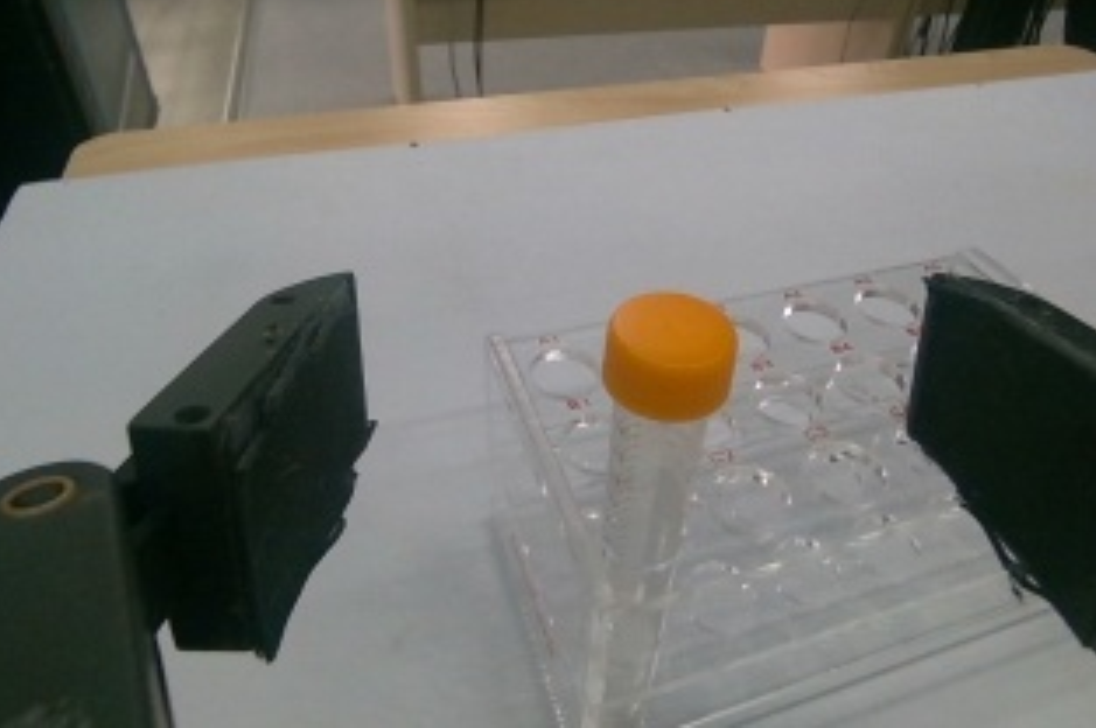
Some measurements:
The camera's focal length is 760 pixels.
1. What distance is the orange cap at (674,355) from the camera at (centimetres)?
about 11.6 centimetres
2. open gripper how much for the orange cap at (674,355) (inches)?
about 0.8 inches
